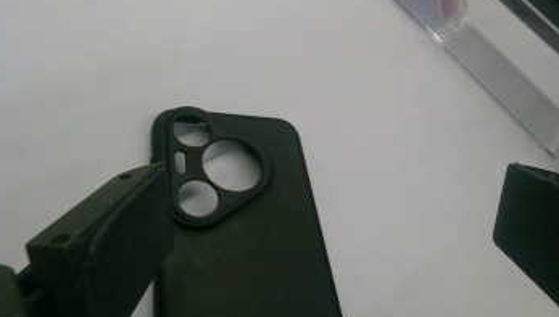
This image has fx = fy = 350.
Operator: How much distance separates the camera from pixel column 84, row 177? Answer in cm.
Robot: 15 cm
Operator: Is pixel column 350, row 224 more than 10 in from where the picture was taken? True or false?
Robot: False
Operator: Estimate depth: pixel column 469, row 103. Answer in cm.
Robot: 30 cm
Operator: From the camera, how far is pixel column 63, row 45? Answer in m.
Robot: 0.19 m
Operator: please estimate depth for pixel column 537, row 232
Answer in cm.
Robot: 8 cm
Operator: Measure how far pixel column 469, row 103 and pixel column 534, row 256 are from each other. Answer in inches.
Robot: 10 in
